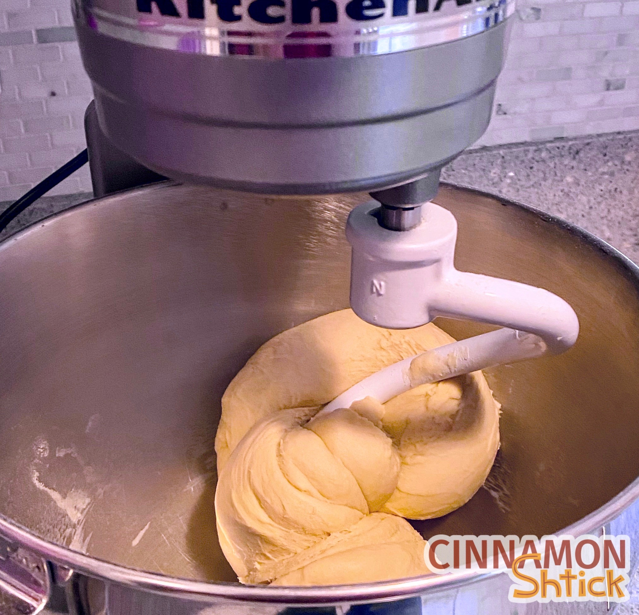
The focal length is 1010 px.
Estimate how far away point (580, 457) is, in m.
0.419
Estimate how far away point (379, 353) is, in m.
0.483
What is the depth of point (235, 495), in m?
0.435
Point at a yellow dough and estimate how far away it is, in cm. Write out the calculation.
Pixel: (344, 455)
Edges: (221, 541), (480, 373)
Span in pixels = sqrt((480 - 221)**2 + (541 - 373)**2) = 309 px
Actual span ~ 13.5 cm
Distance = focal length * actual span / span in pixels = 1010 * 13.5 / 309 = 44.1 cm
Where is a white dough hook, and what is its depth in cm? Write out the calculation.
Pixel: (443, 290)
Edges: (351, 269), (565, 350)
Span in pixels = sqrt((565 - 351)**2 + (350 - 269)**2) = 229 px
Actual span ~ 7.4 cm
Distance = focal length * actual span / span in pixels = 1010 * 7.4 / 229 = 32.6 cm
